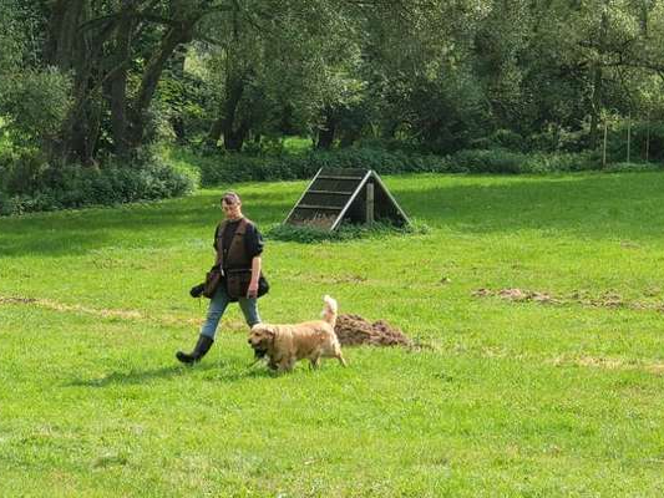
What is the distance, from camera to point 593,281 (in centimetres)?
2240

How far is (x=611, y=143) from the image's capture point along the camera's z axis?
5751 cm

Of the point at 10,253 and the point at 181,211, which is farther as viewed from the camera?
the point at 181,211

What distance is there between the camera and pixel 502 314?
19.1m

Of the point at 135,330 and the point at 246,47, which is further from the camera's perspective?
the point at 246,47

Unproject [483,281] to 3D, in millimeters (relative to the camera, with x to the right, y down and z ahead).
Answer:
(2917, 634, 22786)

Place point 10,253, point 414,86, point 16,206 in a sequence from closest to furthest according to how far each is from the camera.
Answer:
point 10,253, point 16,206, point 414,86

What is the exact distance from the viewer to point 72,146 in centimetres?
4272

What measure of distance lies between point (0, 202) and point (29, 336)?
2125 centimetres

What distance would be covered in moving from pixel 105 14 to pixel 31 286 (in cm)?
2304

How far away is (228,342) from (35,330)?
131 inches

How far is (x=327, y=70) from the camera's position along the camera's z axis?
3830 centimetres

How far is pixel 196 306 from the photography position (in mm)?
20214

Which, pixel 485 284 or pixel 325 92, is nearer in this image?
pixel 485 284

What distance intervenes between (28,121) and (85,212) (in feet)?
26.5

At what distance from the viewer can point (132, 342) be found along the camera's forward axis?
16.5 m

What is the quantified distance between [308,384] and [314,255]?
1374 centimetres

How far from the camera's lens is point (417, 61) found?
42.0m

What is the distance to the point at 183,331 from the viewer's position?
17647mm

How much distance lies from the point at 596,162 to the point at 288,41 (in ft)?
82.0

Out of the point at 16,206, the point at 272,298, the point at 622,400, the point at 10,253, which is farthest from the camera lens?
the point at 16,206

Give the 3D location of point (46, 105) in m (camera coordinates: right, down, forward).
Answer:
(-7.26, -3.66, 30.53)

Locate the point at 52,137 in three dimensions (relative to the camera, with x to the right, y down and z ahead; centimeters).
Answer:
(-913, -365, 3924)
